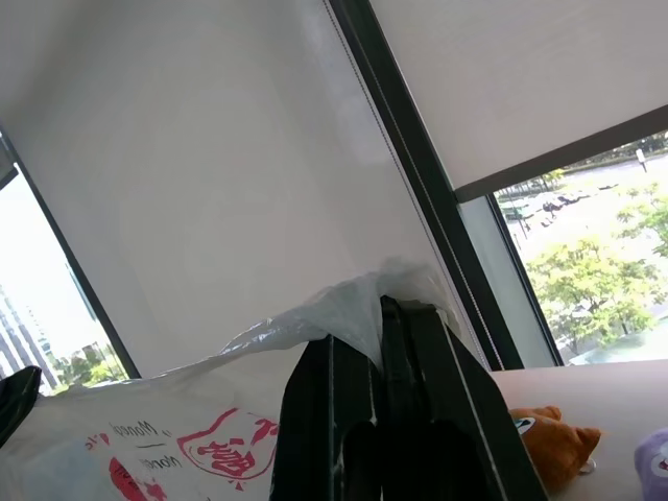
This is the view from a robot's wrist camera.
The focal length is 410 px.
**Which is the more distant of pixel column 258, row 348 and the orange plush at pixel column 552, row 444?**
The orange plush at pixel column 552, row 444.

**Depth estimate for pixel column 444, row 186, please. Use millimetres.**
761 millimetres.

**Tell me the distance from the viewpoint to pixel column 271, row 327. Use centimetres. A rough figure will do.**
9 centimetres.

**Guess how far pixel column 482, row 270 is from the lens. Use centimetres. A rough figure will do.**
79 centimetres.

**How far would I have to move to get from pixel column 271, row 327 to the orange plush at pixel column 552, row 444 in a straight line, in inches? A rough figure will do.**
15 inches.

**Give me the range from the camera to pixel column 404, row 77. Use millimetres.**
743 millimetres.

